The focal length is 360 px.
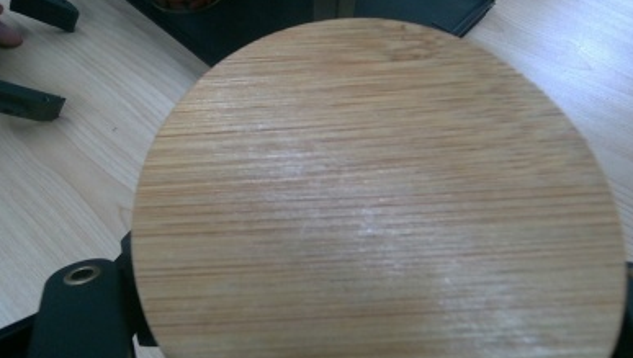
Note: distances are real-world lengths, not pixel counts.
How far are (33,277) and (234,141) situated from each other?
0.205m

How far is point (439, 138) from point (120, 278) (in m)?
0.070

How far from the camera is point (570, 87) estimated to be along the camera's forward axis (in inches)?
10.04

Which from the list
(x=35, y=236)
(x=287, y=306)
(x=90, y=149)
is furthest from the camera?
(x=90, y=149)

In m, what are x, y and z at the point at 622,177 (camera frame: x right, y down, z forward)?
(0.191, -0.001, 0.227)

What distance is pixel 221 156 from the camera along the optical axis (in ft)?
0.212

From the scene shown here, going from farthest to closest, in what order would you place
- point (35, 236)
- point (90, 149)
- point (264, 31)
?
point (264, 31) > point (90, 149) > point (35, 236)

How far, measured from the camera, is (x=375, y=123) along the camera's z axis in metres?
0.066

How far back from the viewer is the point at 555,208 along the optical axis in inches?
2.42

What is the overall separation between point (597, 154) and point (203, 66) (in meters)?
0.275

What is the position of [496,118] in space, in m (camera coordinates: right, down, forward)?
(0.033, -0.011, 0.067)

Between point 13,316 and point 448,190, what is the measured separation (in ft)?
0.773

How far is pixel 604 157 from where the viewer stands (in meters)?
0.232

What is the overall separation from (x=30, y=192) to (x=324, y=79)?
235 mm

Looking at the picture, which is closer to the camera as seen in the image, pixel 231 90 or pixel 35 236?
pixel 231 90

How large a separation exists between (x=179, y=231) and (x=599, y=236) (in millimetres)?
71

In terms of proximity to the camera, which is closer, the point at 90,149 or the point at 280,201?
the point at 280,201

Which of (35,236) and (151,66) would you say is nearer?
(35,236)

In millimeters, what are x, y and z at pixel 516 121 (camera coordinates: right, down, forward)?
(37, -11, 66)

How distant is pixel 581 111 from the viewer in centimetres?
24.6

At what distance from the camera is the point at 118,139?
0.762 ft

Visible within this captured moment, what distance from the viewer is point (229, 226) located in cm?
6.0

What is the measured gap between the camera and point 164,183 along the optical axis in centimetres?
6.3
